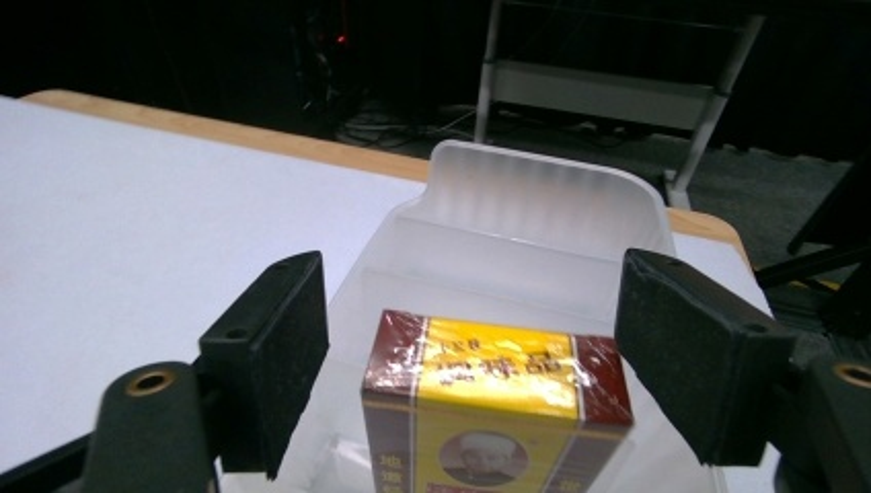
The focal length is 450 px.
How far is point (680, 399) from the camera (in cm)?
7.8
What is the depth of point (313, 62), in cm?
173.4
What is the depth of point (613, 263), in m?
0.253
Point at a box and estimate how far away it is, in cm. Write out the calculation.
Position in the image: (498, 409)
Opposite edges: (364, 401), (627, 401)
Size in pixels = 627 - 364 = 263 px
Real size ~ 5.7 cm
Depth = focal length * real size / size in pixels = 450 * 5.7 / 263 = 9.8 cm
